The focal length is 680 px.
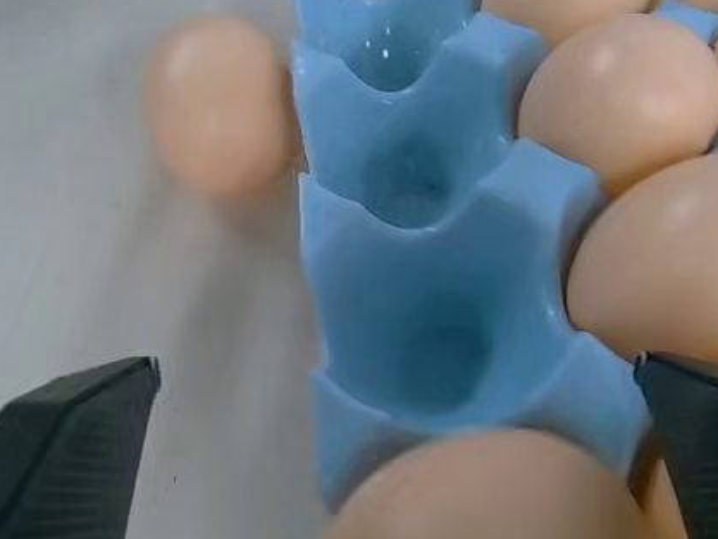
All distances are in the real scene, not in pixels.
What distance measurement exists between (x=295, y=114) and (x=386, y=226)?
0.153 ft

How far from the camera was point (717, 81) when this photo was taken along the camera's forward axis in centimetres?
14.1

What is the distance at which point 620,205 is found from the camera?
0.417 feet

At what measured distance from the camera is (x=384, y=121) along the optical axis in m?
0.167

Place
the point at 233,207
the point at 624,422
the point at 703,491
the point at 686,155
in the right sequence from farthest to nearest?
the point at 233,207 → the point at 686,155 → the point at 624,422 → the point at 703,491

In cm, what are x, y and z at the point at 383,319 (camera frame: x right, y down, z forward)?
(0.5, 1.0, 13.4)

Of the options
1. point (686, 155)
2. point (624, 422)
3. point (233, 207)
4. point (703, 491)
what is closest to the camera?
point (703, 491)

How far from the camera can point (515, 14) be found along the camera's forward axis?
6.83 inches

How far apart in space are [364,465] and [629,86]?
92 mm

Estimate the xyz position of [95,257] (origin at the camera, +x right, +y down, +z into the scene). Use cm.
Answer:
(-6.7, -0.3, 17.5)

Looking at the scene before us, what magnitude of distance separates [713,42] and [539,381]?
0.101 meters

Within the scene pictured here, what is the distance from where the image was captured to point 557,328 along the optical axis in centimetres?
12.2

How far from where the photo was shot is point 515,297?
0.436 feet

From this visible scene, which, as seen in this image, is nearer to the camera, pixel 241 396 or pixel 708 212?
pixel 708 212

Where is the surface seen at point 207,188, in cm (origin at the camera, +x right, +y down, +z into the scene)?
(-3.7, -1.9, 16.7)

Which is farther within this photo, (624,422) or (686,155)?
(686,155)

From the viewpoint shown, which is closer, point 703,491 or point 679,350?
point 703,491

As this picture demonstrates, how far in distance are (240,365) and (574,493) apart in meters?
0.090

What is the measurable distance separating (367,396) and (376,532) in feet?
0.102

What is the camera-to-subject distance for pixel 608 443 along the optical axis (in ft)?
0.335

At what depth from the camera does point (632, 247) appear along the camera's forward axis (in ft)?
0.390

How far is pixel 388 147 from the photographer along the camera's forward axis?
6.65 inches

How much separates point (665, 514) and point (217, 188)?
0.120 meters
